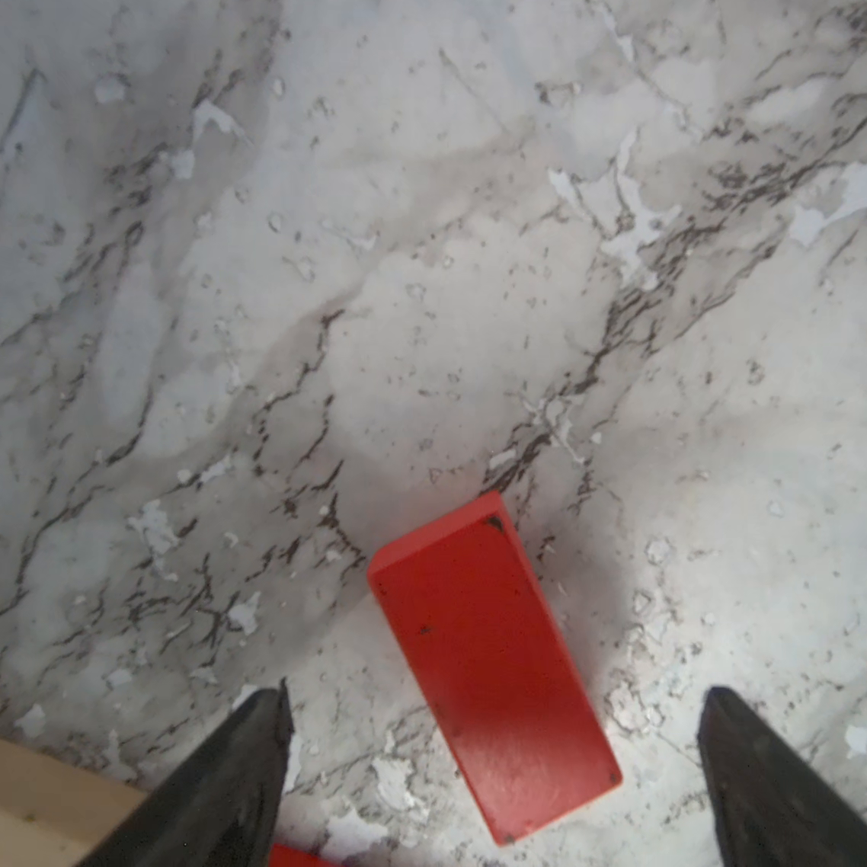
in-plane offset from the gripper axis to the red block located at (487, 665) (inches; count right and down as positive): [+0.0, -0.2]
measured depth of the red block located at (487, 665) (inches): 3.8
